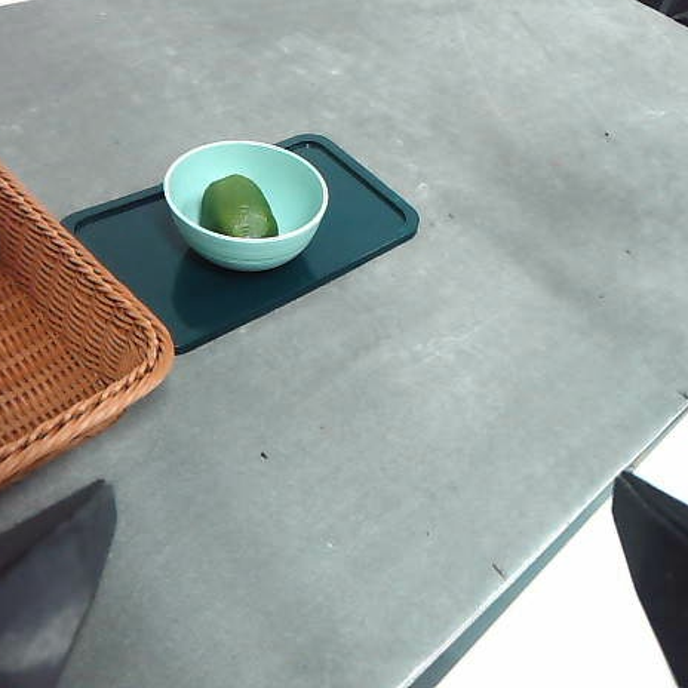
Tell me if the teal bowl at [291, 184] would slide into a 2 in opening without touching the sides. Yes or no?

no

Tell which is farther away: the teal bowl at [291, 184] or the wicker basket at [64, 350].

the teal bowl

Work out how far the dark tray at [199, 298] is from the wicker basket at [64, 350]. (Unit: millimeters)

around 101 mm

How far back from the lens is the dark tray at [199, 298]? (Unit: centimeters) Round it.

around 50 cm

